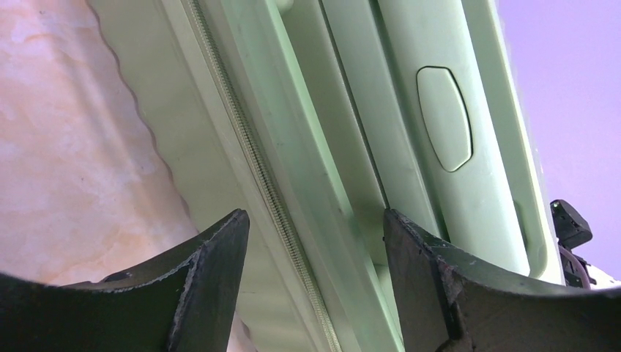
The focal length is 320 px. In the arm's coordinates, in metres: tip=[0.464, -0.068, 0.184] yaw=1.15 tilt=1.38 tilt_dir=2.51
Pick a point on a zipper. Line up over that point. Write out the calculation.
Zipper: pixel (242, 127)
Going straight down, the gripper lands at: (315, 217)
Offset right in the image ≈ -0.036 m
Offset up in the image ≈ 0.037 m
Image right, in the arm's axes = (cos(yaw), sin(yaw)) = (cos(1.15), sin(1.15)) = (0.408, 0.913)
Image up, in the arm's axes = (-sin(yaw), cos(yaw)) = (-0.913, 0.408)
Move = offset right × image right + offset up × image up = -0.036 × (0.408, 0.913) + 0.037 × (-0.913, 0.408) = (-0.048, -0.018) m
Target = tip + move = (0.464, -0.068) + (-0.048, -0.018) = (0.416, -0.086) m
Distance to move = √((-0.048)² + (-0.018)²) = 0.051 m
Lined up already (within 0.02 m)? 0.051 ≥ 0.02, so no
